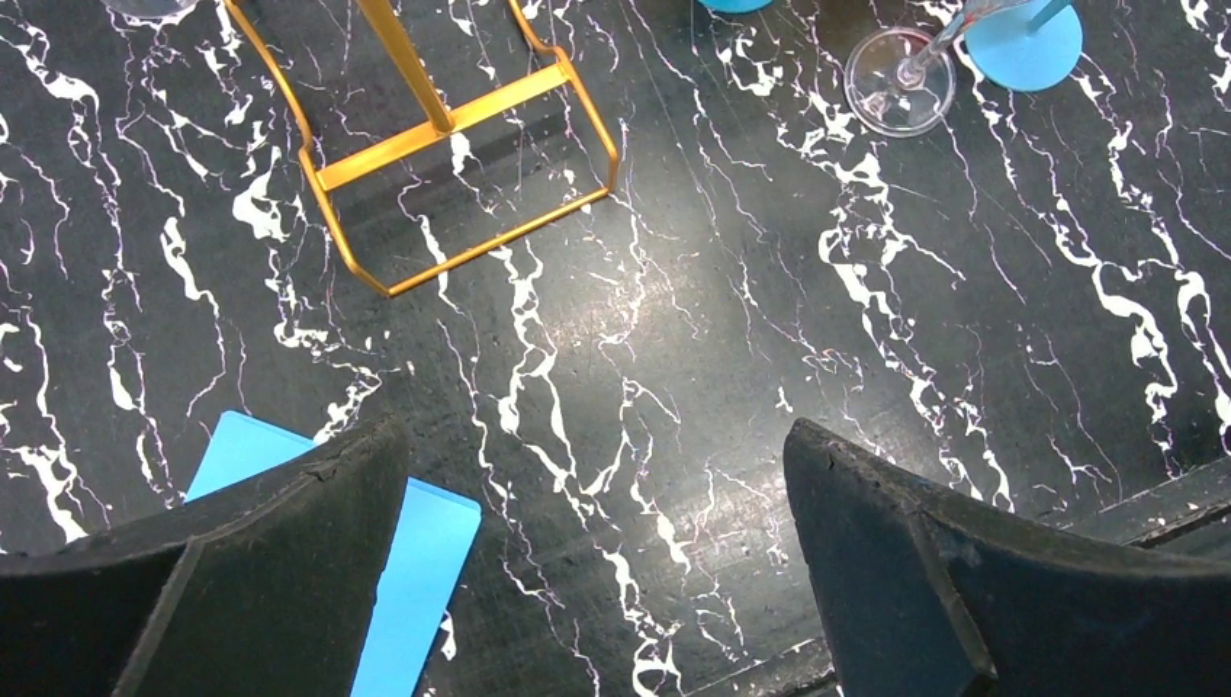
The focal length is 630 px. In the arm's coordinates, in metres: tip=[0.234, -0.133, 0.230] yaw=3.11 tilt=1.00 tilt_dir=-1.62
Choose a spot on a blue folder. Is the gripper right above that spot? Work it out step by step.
Blue folder: at (254, 446)
Spot straight below the gripper: (588, 430)
Error right in the image ~ -0.191 m
Error up in the image ~ -0.010 m
Image right, in the arm's axes = (cos(yaw), sin(yaw)) = (cos(3.11), sin(3.11)) = (-1.000, 0.032)
Image up, in the arm's axes = (-sin(yaw), cos(yaw)) = (-0.032, -1.000)
Move = error right * image right + error up * image up = -0.191 * (-1.000, 0.032) + (-0.010) * (-0.032, -1.000) = (0.191, 0.004) m
Goal = tip + move = (0.234, -0.133) + (0.191, 0.004) = (0.425, -0.129) m
Length of the move = sqrt(0.191**2 + 0.004**2) = 0.191 m
Lined up (within 0.02 m)? 0.191 >= 0.02, so no
